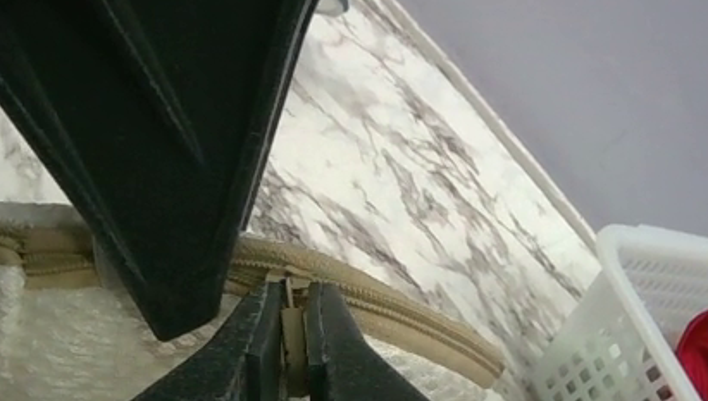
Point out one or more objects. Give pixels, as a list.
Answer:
- zip band [402,300]

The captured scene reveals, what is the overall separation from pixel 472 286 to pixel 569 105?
0.25 m

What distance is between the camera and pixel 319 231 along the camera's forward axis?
44.1 centimetres

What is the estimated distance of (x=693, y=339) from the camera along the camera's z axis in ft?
1.30

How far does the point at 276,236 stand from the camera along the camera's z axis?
0.42 meters

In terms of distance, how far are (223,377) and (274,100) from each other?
2.25 inches

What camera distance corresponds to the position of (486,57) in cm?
70.8

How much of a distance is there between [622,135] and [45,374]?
57.5cm

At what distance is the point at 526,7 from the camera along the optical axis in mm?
675

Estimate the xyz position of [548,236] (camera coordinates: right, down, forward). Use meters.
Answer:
(0.155, 0.029, 0.604)

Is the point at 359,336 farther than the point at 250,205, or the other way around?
the point at 250,205

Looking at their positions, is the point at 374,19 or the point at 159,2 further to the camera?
the point at 374,19

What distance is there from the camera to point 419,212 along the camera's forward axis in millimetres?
518

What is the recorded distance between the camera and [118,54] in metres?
0.13

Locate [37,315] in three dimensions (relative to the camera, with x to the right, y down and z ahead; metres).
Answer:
(-0.066, 0.024, 0.153)

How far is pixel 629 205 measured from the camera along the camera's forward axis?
649 millimetres

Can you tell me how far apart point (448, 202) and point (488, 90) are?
0.20m

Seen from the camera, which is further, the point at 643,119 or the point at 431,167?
the point at 643,119
